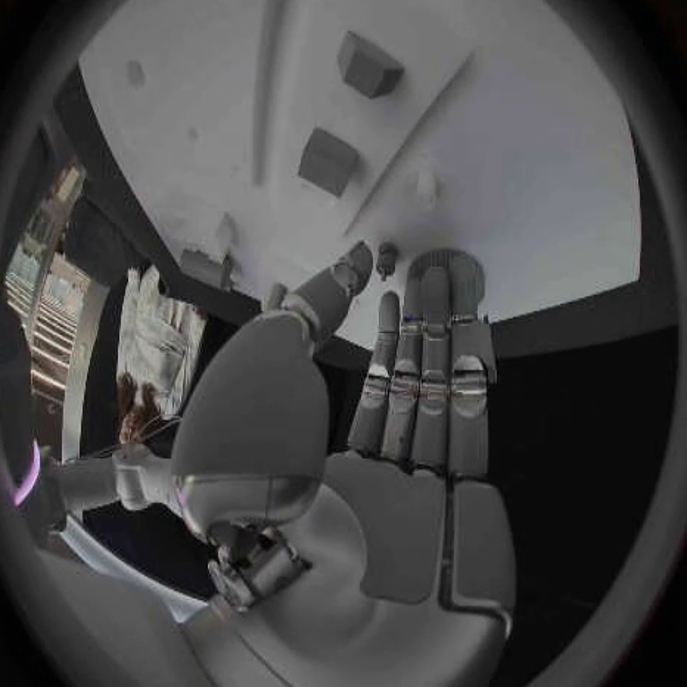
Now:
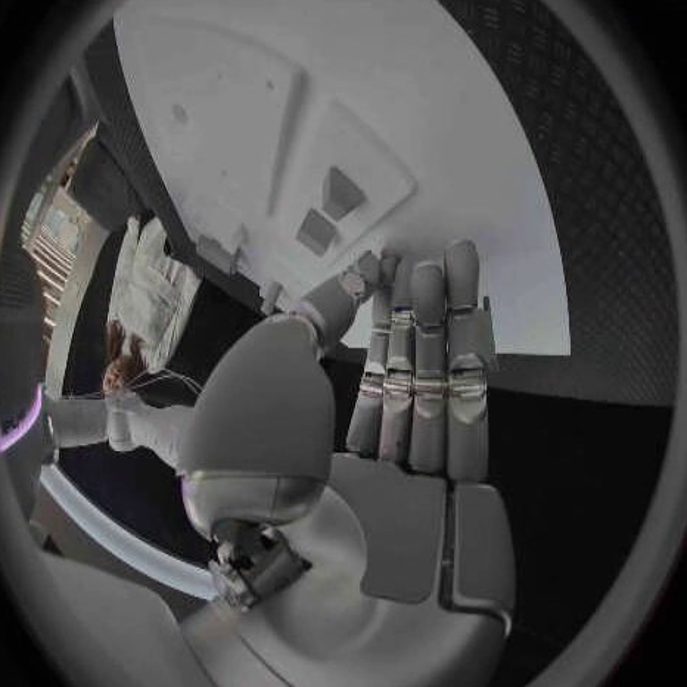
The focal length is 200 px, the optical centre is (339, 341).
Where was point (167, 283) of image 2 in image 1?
[173, 330]
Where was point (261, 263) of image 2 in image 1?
[257, 265]
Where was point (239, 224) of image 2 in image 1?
[223, 216]
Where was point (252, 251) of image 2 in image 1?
[245, 252]
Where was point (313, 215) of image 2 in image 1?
[317, 138]
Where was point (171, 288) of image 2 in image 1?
[178, 334]
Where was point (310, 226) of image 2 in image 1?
[315, 148]
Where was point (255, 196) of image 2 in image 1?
[234, 153]
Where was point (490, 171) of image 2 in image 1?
out of view
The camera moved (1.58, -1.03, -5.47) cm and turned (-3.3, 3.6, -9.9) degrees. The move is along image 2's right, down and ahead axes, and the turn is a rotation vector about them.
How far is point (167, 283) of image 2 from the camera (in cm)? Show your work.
Match in image 1: (173, 330)
Lens distortion: too large to triangulate
Depth ≈ 77.0 cm
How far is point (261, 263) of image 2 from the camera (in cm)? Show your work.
Match in image 1: (257, 265)
Lens distortion: too large to triangulate
Depth ≈ 25.6 cm
